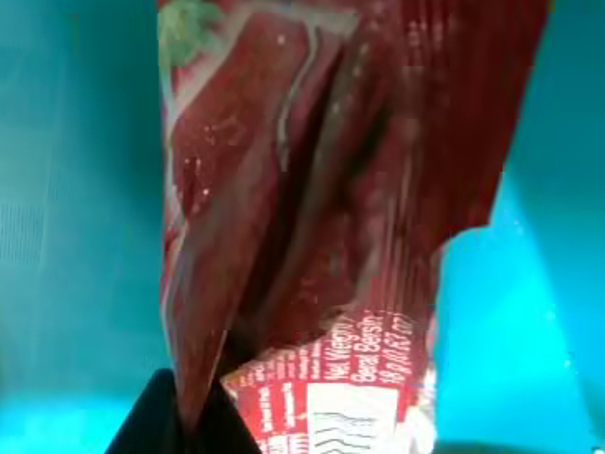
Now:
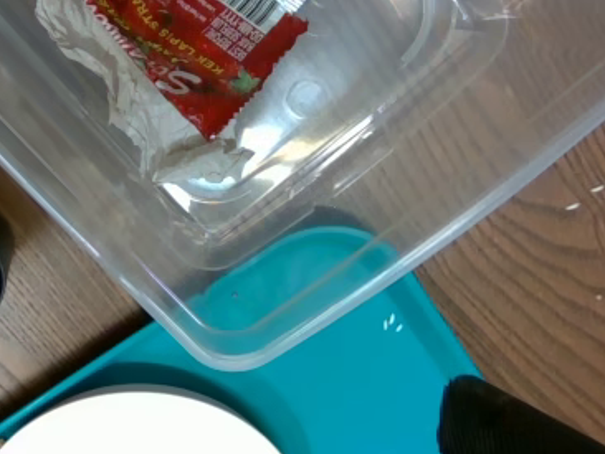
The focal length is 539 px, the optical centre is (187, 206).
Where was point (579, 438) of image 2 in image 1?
on the gripper
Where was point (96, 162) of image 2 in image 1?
out of view
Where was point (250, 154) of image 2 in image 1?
out of view
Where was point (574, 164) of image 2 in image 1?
out of view
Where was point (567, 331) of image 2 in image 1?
out of view
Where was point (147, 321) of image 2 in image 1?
out of view
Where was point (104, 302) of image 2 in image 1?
out of view
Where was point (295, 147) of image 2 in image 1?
out of view
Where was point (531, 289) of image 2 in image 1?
out of view
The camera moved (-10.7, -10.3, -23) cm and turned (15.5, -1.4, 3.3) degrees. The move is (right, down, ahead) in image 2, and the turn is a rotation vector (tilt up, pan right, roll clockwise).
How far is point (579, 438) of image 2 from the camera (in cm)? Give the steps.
In image 1: it moves with the camera, so can't triangulate
Depth by eye ~ 6.9 cm
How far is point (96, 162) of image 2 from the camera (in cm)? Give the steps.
In image 1: out of view, so can't triangulate
Depth by eye ~ 25.9 cm
